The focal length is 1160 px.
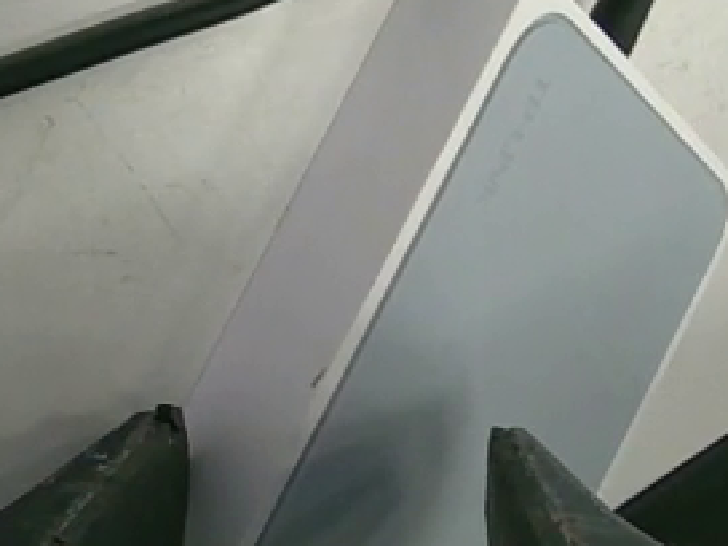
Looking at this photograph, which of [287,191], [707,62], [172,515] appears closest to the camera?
[172,515]

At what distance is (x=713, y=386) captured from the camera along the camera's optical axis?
24.8 cm

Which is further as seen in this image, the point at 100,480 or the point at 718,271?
the point at 718,271

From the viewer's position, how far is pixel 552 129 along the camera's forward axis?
156 mm

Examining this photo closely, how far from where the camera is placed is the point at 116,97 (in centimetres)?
13.9

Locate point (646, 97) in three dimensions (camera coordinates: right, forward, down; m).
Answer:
(0.041, 0.167, -0.025)

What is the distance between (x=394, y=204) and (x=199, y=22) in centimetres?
3.2

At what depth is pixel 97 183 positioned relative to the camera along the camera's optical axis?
0.458ft

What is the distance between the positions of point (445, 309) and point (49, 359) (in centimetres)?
5.0

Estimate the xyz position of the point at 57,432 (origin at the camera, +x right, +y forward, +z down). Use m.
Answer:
(-0.038, 0.145, 0.020)

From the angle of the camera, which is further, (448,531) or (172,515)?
(448,531)

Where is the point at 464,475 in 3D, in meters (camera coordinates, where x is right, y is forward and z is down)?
(0.014, 0.162, 0.028)

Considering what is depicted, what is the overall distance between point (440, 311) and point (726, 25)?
0.326 ft

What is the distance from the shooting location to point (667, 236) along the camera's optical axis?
0.583 feet

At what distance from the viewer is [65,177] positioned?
0.137 m

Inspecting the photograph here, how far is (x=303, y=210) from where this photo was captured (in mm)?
156

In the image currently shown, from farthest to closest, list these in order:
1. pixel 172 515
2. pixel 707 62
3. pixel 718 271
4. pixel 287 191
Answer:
1. pixel 718 271
2. pixel 707 62
3. pixel 287 191
4. pixel 172 515

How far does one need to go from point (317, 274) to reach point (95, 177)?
3.1 centimetres

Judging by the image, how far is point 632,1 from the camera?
0.597 ft

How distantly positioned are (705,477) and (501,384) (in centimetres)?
11.4

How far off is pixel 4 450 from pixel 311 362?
1.54 inches

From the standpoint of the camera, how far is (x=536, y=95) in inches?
5.99
